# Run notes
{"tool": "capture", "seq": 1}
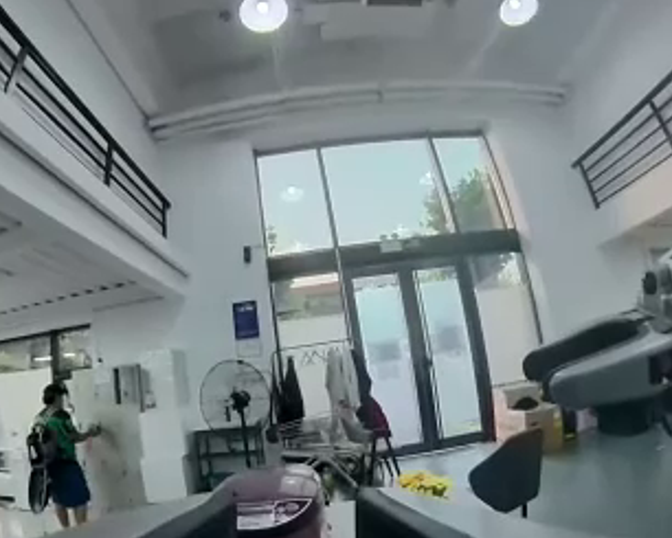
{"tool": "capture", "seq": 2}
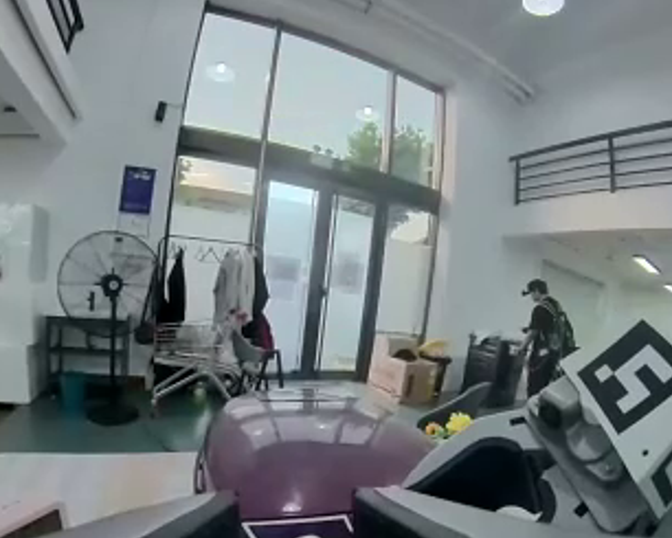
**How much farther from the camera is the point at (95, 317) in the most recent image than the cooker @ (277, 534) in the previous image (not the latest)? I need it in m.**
2.00 meters

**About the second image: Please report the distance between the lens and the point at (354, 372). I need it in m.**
4.23 meters

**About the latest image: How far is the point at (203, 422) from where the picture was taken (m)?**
2.26 meters

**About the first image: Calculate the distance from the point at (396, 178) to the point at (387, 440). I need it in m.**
3.56 meters

